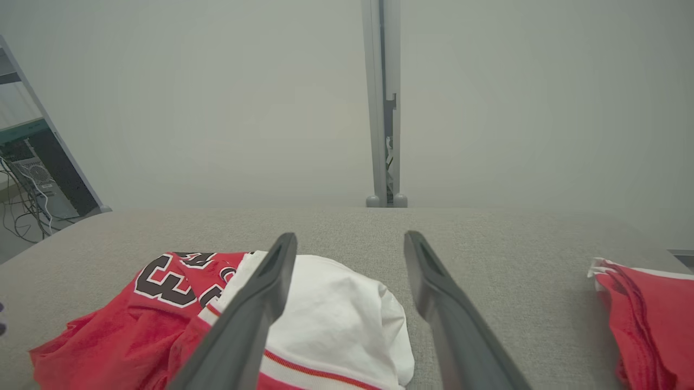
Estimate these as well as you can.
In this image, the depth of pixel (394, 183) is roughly 732 mm.
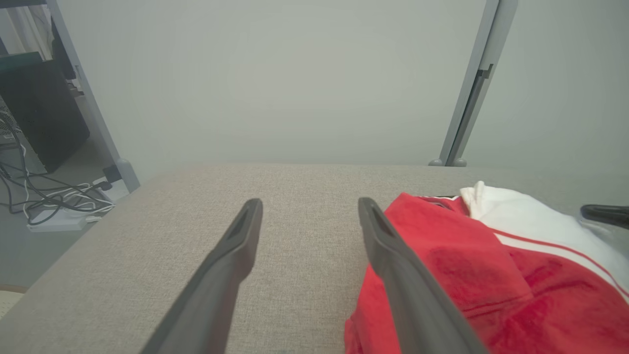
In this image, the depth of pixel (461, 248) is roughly 145 mm.
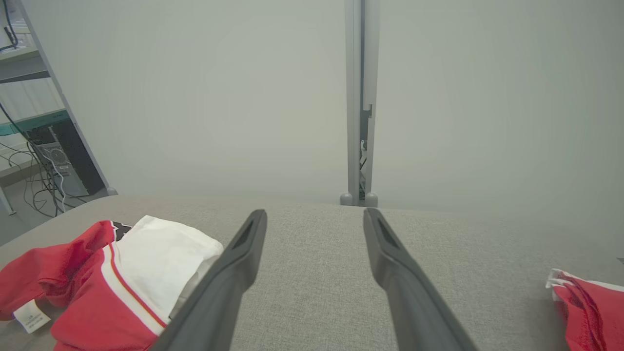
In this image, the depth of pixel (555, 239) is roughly 336 mm.
